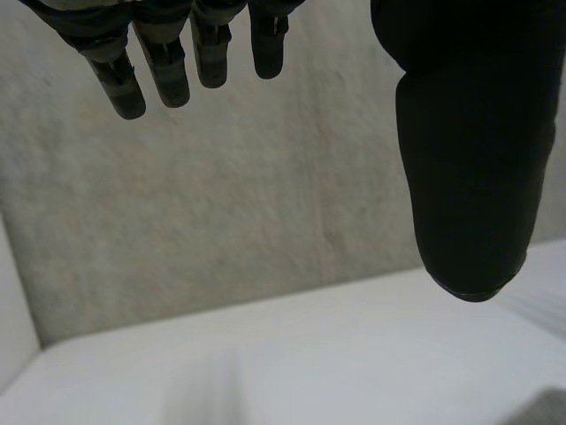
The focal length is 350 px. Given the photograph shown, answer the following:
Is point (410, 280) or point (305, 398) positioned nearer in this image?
point (305, 398)

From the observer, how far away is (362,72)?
2.212ft

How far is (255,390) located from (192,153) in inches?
16.46

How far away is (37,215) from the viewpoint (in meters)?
0.62

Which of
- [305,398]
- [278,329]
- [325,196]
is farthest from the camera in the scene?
[325,196]

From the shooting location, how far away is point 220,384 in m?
0.47

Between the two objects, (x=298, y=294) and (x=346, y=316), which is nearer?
(x=346, y=316)

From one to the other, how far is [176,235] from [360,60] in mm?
490

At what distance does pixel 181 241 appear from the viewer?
673mm

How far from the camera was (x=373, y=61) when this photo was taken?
0.67 m

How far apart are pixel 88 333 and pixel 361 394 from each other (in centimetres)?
54.1

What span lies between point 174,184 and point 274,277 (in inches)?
10.67

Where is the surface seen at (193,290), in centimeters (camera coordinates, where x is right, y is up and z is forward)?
(-18.1, -15.1, 69.4)

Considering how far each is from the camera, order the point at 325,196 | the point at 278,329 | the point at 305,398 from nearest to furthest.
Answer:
the point at 305,398 → the point at 278,329 → the point at 325,196

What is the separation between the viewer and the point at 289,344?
0.54 metres

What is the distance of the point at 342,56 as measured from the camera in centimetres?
66.3

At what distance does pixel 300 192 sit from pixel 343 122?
0.16 meters

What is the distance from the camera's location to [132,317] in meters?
0.68

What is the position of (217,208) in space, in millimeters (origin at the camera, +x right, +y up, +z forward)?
(-129, 13, 674)

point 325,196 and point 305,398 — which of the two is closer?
point 305,398

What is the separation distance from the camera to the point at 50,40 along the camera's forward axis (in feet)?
1.90

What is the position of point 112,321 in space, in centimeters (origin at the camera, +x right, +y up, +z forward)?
(-33.6, -20.9, 67.7)

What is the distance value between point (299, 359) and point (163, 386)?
193 millimetres
